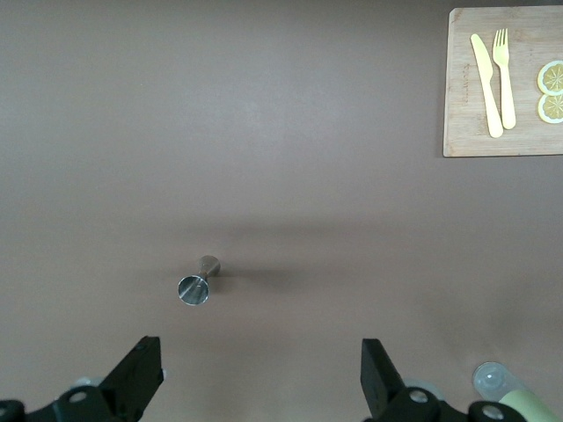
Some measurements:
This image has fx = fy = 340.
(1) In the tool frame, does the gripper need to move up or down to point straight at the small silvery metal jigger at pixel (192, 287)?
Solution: down
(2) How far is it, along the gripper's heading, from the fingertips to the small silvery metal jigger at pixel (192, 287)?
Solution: 13.8 inches
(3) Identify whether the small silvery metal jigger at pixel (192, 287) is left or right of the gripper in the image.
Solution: left
